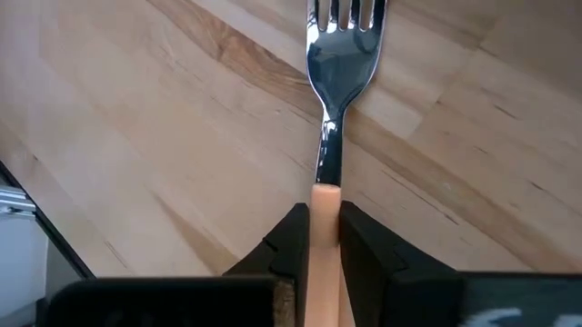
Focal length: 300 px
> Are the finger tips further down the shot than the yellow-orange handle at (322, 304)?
No
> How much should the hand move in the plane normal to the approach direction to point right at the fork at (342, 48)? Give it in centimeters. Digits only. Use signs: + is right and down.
[0.4, -5.7]
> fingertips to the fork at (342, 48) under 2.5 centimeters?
No
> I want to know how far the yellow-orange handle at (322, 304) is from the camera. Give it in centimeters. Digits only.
10.7
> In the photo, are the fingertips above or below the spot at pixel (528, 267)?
Above
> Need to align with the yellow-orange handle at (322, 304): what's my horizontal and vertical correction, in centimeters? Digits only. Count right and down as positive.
[-0.1, 3.0]
